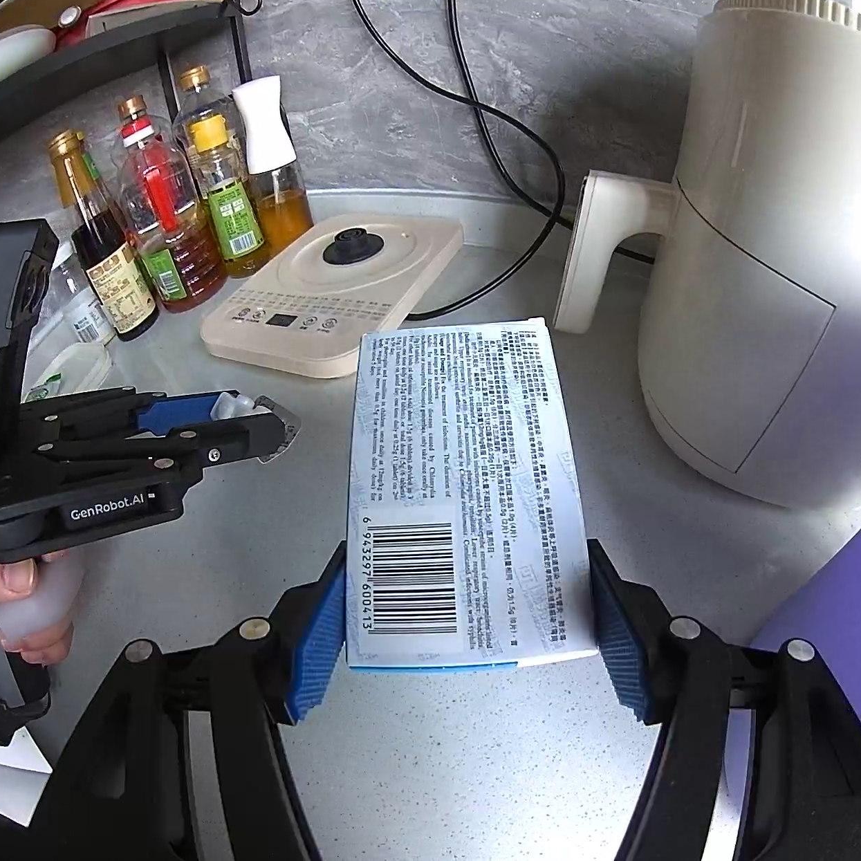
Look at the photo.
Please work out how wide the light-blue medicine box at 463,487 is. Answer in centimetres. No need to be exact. 6 cm
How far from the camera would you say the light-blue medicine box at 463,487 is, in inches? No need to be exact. 4 in
